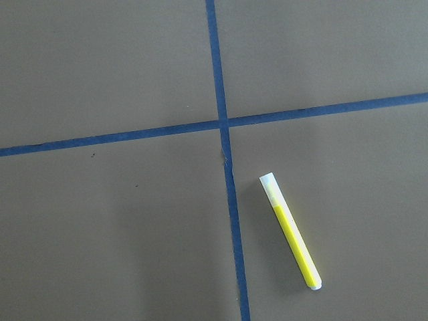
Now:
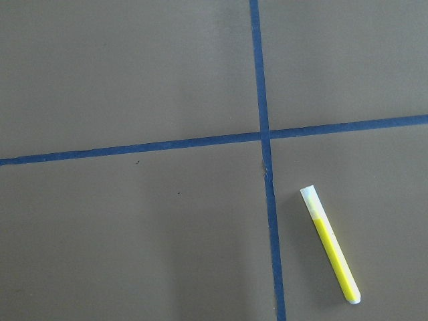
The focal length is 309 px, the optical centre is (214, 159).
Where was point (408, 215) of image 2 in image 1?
[366, 198]
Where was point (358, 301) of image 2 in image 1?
[319, 286]
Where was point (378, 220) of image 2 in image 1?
[337, 205]
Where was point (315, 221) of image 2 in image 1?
[275, 208]
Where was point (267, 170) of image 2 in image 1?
[227, 159]
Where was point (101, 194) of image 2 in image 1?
[56, 190]
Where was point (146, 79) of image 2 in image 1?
[99, 68]
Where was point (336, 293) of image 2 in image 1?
[297, 280]
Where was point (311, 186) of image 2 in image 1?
[271, 174]
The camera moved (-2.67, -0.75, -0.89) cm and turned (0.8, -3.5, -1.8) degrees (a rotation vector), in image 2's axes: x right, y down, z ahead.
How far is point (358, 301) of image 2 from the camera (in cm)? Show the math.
Same point in image 1: (319, 286)
Lens distortion: small
Corrected for the turn = (319, 286) rotated by (-0.8, 3.5, 1.8) degrees = (337, 298)
Disparity in x = 337 - 358 = -21 px
Pixels from centre = 337 - 214 = 123 px
Depth = (focal length × move right - pixels from centre × move ahead) / disparity = (309 × (-2.67) - 123 × (-0.89)) / (-21) = (-825.03 - (-109.47)) / (-21) = -715.56 / (-21) = 34.1 cm
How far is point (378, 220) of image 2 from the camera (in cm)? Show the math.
Same point in image 1: (337, 205)
Lens distortion: small
Corrected for the turn = (337, 205) rotated by (-0.8, 3.5, 1.8) degrees = (358, 215)
Disparity in x = 358 - 378 = -20 px
Pixels from centre = 358 - 214 = 144 px
Depth = (focal length × move right - pixels from centre × move ahead) / disparity = (309 × (-2.67) - 144 × (-0.89)) / (-20) = (-825.03 - (-128.16)) / (-20) = -696.87 / (-20) = 34.8 cm
